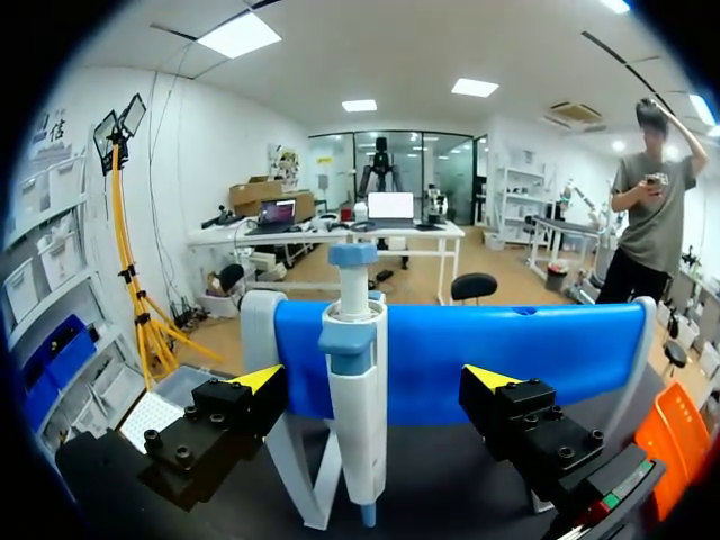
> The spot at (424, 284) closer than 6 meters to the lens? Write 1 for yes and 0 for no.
1
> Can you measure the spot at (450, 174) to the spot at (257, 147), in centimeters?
about 414.0 centimeters
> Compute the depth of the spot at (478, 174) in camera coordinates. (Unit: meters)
about 4.731 meters
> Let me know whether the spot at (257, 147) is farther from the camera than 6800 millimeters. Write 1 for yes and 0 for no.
0
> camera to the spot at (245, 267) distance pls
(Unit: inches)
about 92.8 inches
